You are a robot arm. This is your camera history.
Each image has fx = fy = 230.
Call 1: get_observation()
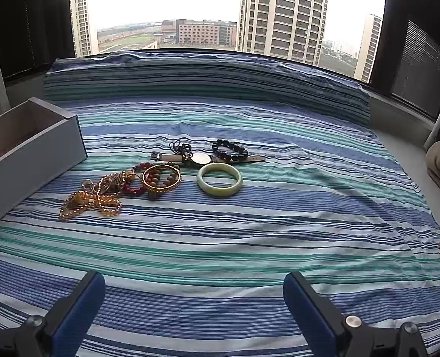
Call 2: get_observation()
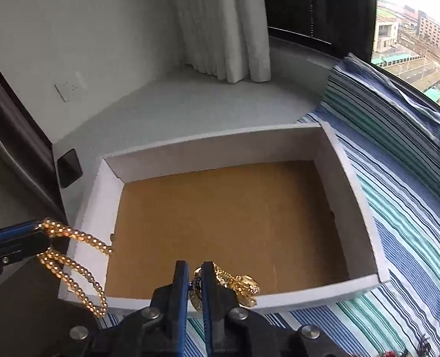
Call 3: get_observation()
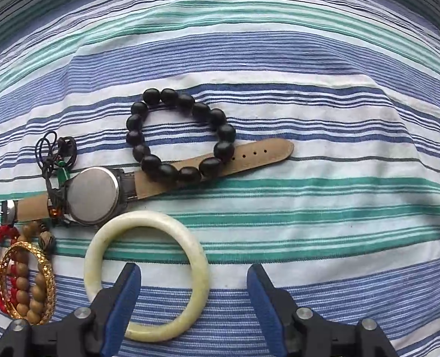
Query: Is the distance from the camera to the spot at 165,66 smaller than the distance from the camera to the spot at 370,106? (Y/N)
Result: N
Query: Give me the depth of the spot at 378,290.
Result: roughly 11 cm
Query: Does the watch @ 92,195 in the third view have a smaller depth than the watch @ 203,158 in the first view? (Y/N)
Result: Y
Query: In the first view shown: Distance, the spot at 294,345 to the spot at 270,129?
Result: roughly 48 cm
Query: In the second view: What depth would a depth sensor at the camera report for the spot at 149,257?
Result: roughly 39 cm
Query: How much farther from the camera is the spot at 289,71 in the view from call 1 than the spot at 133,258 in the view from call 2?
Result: 29 cm
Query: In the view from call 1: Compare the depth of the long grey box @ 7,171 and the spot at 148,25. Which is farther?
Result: the spot at 148,25
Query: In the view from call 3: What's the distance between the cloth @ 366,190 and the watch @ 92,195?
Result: roughly 17 cm
